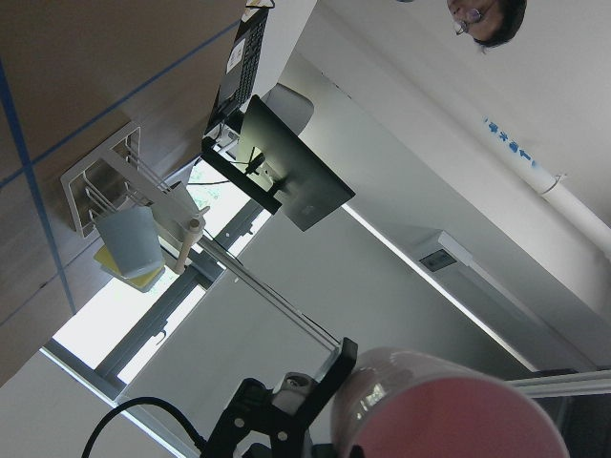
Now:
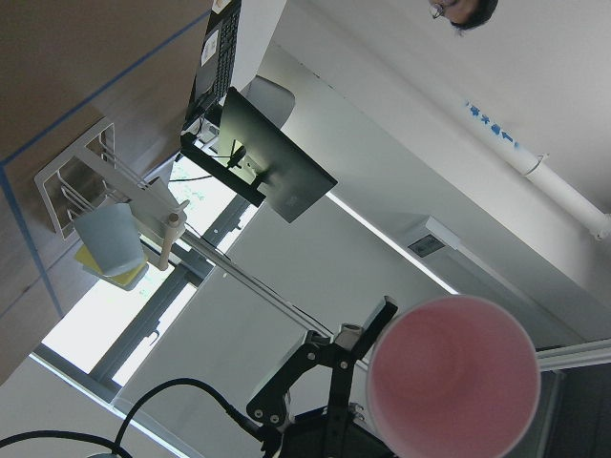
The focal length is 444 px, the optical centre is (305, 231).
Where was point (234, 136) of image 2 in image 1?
[254, 143]
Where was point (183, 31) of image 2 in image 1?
[213, 39]
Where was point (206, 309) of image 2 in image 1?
[214, 312]
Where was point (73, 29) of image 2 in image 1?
[110, 35]
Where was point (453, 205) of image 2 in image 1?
[467, 221]
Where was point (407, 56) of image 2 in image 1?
[427, 70]
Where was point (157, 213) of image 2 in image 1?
[177, 217]
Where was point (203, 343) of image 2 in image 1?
[210, 346]
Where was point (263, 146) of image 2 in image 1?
[282, 154]
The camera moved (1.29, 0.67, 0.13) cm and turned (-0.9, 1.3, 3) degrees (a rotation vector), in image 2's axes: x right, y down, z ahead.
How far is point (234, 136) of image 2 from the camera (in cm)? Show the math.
In image 1: (254, 143)
Lens distortion: small
With the camera's turn undone = (254, 143) rotated by (0.9, -1.3, -3) degrees = (239, 139)
Shift in x = 239 − 234 = 5 px, too small to triangulate
Depth by eye ≈ 113.2 cm
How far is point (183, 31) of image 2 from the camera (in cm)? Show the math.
In image 1: (213, 39)
Lens distortion: small
With the camera's turn undone = (213, 39) rotated by (0.9, -1.3, -3) degrees = (192, 35)
Shift in x = 192 − 183 = 9 px, too small to triangulate
Depth by eye ≈ 66.4 cm
